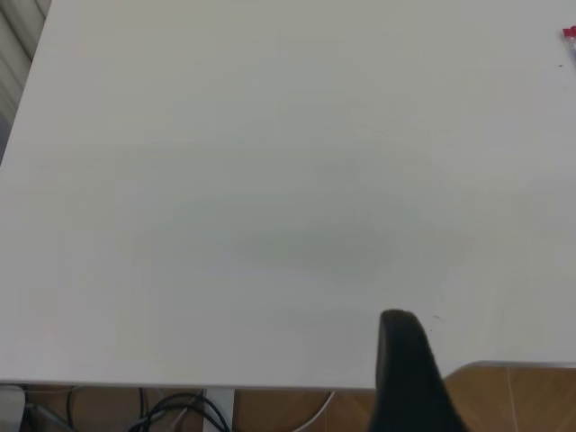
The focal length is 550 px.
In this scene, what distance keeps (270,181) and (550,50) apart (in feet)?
1.051

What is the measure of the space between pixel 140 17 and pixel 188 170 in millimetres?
201

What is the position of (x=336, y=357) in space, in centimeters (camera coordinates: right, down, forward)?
(3.3, 10.7, 43.5)

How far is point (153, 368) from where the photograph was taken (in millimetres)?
433

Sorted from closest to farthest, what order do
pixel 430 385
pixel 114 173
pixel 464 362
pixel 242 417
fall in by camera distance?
pixel 430 385
pixel 464 362
pixel 114 173
pixel 242 417

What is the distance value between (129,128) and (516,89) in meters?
0.379

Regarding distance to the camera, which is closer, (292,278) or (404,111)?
(292,278)

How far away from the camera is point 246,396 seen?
1260 mm

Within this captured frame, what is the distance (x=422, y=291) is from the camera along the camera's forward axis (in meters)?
0.459

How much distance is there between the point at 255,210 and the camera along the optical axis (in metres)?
0.493

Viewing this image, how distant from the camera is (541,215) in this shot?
48.8 cm

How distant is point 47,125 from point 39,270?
0.150 metres

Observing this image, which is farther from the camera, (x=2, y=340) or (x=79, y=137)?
(x=79, y=137)

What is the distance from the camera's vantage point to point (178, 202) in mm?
497

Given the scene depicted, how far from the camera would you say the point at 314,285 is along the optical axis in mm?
462

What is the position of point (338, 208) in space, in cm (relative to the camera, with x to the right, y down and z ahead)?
(4.0, -1.3, 49.3)

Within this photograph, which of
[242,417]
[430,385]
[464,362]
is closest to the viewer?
[430,385]

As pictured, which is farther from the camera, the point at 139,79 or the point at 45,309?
the point at 139,79

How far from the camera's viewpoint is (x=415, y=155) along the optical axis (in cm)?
51.6

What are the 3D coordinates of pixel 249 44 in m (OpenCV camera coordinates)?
(-0.046, -0.186, 0.578)

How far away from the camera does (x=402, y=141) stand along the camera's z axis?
0.523m

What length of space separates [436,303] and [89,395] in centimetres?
103.6

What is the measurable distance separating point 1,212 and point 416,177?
373 millimetres
